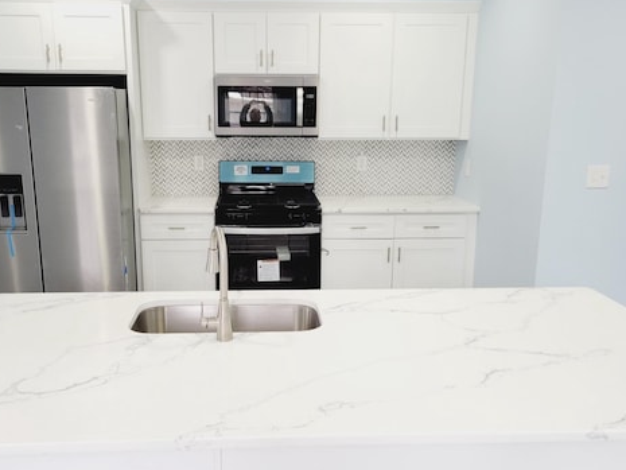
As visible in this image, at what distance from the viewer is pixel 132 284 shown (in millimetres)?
3537

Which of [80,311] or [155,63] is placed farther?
[155,63]

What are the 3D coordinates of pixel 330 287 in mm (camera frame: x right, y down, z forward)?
(115, 358, 3775)

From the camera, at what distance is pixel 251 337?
4.99 feet

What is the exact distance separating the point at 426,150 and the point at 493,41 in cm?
93

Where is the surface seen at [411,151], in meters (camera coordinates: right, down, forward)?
(0.73, -0.63, 4.23)

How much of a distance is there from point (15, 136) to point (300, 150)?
192 centimetres

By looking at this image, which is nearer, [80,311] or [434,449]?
[434,449]

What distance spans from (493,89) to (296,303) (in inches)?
93.7

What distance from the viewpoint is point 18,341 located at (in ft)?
4.78

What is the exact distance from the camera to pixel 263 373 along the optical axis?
131 centimetres

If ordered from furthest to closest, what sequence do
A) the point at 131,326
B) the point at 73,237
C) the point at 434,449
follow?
the point at 73,237 → the point at 131,326 → the point at 434,449

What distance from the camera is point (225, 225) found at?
11.7 ft

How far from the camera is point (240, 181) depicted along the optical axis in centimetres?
403

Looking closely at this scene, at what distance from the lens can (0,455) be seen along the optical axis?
40.4 inches

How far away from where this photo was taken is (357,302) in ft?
5.98

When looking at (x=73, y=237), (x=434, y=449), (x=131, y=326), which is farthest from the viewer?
(x=73, y=237)

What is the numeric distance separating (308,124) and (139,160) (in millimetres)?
1152

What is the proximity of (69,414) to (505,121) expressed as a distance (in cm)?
299

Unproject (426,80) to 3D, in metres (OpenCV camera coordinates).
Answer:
(0.76, -1.05, 3.85)

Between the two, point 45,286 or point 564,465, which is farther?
point 45,286

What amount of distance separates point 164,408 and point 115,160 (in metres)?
2.37

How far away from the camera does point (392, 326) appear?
1.62 meters
